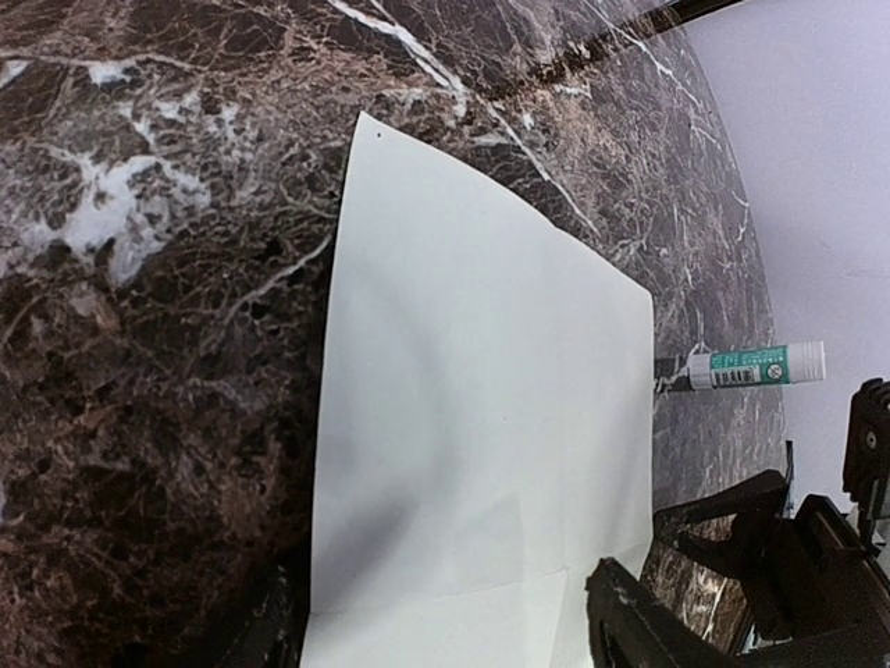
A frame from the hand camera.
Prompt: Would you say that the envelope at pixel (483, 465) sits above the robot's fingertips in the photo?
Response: Yes.

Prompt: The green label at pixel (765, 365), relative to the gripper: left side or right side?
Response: Right.

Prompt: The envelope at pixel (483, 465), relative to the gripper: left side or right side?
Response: Right.

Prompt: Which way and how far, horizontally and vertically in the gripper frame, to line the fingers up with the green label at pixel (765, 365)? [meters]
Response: Right by 0.192 meters; down by 0.024 meters.

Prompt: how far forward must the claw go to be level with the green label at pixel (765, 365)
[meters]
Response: Around 0.145 meters.

